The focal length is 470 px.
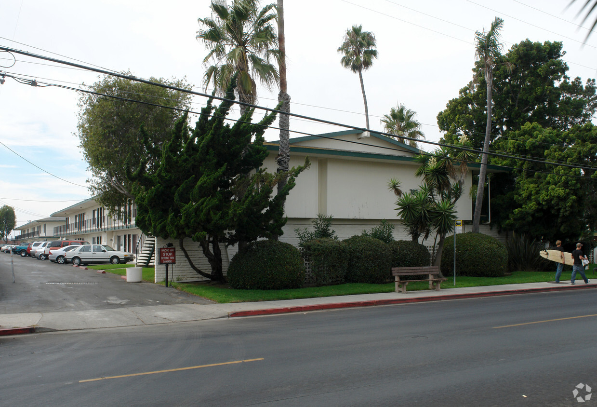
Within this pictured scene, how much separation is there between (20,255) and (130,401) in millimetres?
56698

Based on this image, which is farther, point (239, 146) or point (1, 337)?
point (239, 146)

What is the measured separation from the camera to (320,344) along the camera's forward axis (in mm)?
8523

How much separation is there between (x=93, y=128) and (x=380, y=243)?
17.7 m

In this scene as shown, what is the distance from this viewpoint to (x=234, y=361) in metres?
7.25

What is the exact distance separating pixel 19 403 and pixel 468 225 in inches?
1047

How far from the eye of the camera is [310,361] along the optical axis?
723cm

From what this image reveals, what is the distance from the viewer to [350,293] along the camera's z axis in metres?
16.4

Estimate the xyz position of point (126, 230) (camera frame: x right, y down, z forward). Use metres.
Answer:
(-15.53, 2.42, 42.25)

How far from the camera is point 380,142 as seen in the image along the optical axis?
24.9 meters

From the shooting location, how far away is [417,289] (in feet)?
60.0

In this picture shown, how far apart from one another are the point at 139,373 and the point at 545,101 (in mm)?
38891

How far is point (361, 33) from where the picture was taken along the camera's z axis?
38.2 m

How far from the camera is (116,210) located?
107 feet

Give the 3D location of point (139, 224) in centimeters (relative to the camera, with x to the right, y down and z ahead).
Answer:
(-590, 78, 1738)

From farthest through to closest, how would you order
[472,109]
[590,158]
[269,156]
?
[472,109] → [590,158] → [269,156]

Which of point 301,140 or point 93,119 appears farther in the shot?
point 93,119

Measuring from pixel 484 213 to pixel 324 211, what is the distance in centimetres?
1194

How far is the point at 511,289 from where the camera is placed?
58.5 feet

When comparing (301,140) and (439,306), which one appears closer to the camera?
(439,306)

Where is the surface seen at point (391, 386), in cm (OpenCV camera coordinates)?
(118, 231, 587)

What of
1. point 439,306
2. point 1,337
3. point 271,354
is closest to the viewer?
point 271,354

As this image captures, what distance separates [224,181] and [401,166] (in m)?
11.7
